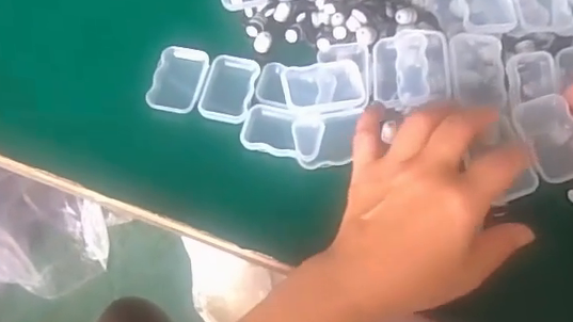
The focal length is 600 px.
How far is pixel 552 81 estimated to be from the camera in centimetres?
43.1

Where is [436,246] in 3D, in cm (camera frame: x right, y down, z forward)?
(7.8, 4.6, 32.6)

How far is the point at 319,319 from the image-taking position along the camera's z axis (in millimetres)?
319

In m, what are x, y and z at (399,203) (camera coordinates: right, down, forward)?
(0.061, 0.024, 0.339)

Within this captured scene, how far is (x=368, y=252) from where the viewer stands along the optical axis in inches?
12.96

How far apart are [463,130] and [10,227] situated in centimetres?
93.0

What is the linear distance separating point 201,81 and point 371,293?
0.212 m

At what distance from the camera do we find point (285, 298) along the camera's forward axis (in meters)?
0.323

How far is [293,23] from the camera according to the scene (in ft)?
1.570

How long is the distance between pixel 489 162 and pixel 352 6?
0.180 meters

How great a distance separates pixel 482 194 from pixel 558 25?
0.187 meters

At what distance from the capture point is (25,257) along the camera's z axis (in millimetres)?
1079

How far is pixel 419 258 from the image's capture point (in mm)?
324

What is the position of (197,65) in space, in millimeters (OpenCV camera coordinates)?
(-69, -73, 453)

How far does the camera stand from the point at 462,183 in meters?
0.340

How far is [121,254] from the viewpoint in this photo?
1128 mm

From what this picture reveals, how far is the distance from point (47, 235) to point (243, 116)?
2.649ft
